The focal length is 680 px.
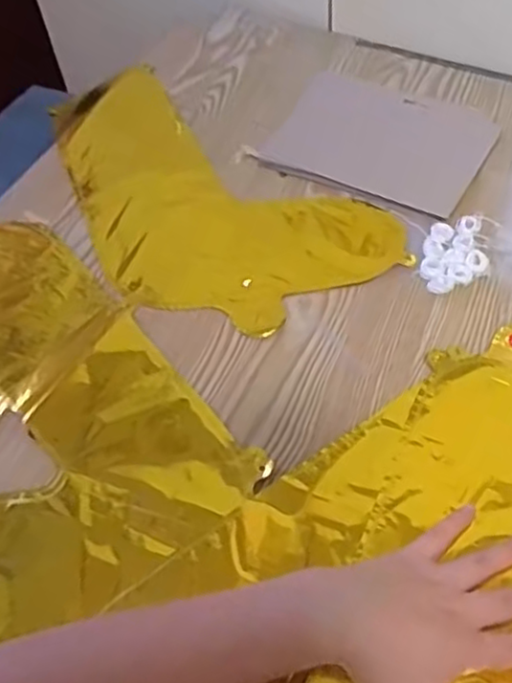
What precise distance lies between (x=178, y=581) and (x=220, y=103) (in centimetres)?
52.2

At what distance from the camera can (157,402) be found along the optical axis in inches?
19.91

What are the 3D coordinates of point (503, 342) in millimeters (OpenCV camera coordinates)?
(198, 1, 510)

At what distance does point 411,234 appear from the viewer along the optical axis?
0.592 metres

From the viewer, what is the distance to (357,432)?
1.553 ft

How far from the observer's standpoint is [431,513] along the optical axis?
42.9cm

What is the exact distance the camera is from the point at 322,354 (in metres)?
0.524

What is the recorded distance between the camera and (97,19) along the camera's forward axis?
3.871 feet

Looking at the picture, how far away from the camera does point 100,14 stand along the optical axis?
46.58 inches

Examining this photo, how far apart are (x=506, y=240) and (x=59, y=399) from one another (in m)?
0.390

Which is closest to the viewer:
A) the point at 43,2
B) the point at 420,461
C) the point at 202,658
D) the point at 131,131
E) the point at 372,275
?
the point at 202,658

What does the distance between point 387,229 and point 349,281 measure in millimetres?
71

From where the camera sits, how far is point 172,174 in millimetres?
677

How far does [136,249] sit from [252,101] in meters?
0.244

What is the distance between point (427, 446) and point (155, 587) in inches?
7.77

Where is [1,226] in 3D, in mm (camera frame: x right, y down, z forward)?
(-217, -102, 651)

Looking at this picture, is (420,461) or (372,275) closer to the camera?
(420,461)

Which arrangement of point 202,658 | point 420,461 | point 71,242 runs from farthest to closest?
1. point 71,242
2. point 420,461
3. point 202,658

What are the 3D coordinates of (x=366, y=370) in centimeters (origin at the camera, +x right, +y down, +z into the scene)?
(8.7, 2.2, 51.0)

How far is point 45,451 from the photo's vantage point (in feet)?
1.598

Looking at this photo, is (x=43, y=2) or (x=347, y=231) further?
(x=43, y=2)

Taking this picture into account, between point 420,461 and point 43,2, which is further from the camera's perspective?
point 43,2

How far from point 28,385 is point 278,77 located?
1.488 ft
